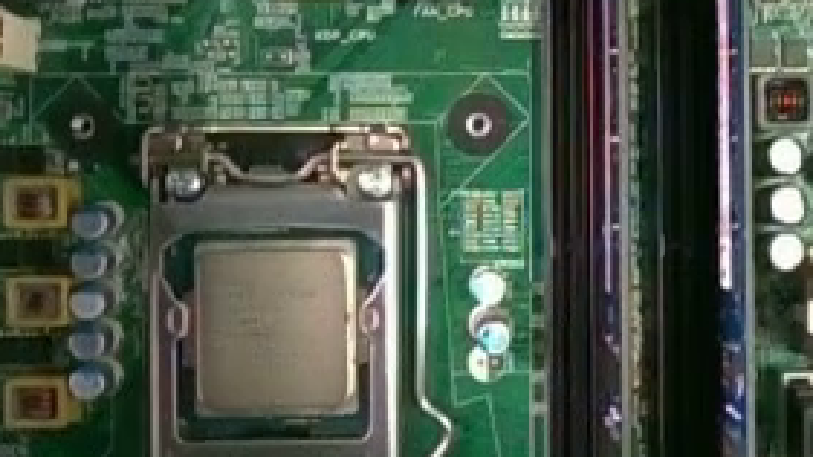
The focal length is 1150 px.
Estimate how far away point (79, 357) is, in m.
0.210
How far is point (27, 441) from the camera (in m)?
0.216
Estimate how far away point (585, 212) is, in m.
0.219
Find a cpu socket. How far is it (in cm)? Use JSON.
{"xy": [290, 244], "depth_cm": 21.5}
